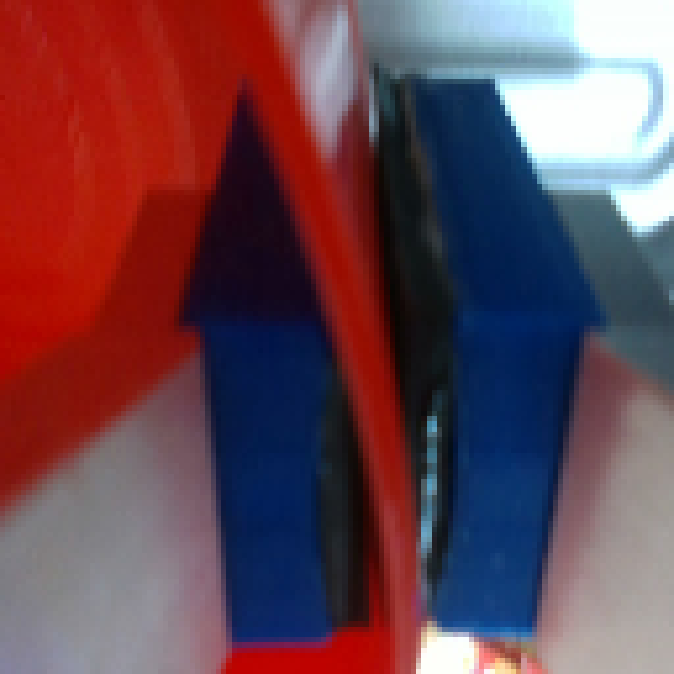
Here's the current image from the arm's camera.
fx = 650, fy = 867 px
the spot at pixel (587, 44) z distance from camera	22.9 cm
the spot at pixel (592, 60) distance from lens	23.1 cm
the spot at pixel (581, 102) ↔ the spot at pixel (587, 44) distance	1.5 cm
